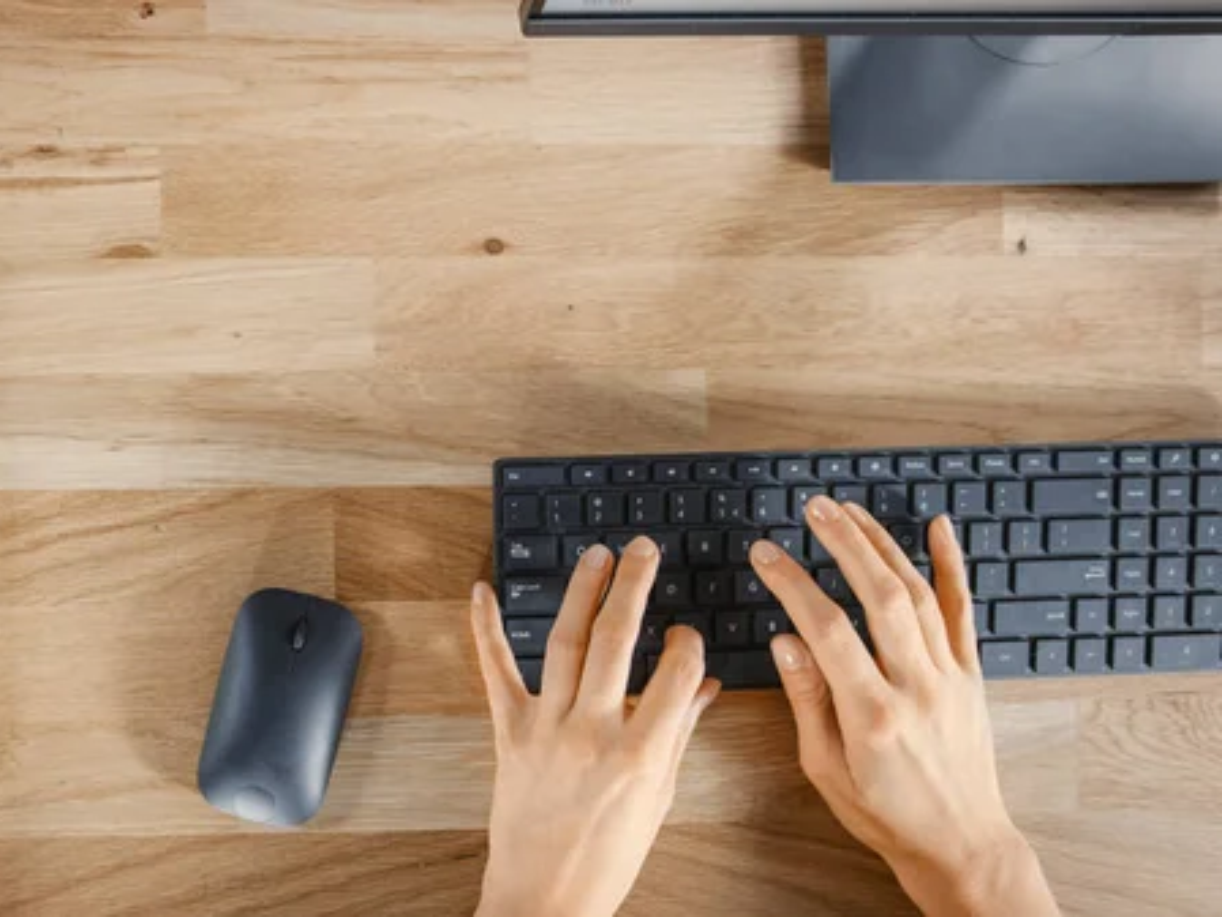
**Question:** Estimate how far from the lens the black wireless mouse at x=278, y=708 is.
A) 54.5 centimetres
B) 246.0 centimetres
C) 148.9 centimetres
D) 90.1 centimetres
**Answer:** D

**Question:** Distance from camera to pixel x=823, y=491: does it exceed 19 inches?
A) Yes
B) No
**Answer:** A

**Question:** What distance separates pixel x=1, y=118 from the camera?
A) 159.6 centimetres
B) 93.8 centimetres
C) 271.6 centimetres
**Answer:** B

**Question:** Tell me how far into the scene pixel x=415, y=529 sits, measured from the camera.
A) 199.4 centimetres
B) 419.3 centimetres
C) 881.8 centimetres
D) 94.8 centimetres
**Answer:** D

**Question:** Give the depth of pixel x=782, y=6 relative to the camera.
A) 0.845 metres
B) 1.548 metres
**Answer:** A

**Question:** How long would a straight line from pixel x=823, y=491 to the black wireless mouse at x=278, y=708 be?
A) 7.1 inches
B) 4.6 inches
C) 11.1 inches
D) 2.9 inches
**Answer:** C

